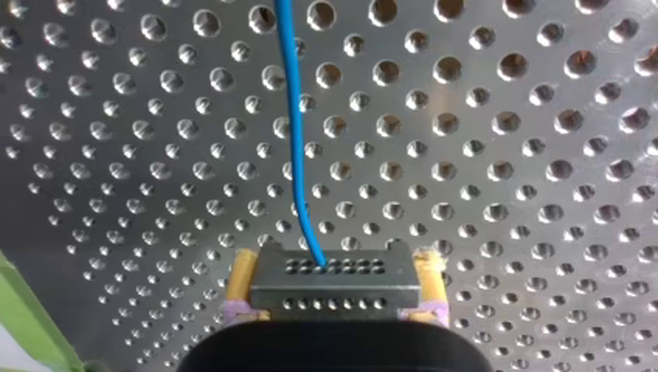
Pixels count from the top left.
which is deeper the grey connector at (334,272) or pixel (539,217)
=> Pixel (539,217)
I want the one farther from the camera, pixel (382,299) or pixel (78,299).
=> Pixel (78,299)
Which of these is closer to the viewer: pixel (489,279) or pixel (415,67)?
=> Pixel (415,67)
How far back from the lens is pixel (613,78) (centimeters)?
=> 14.6 centimetres
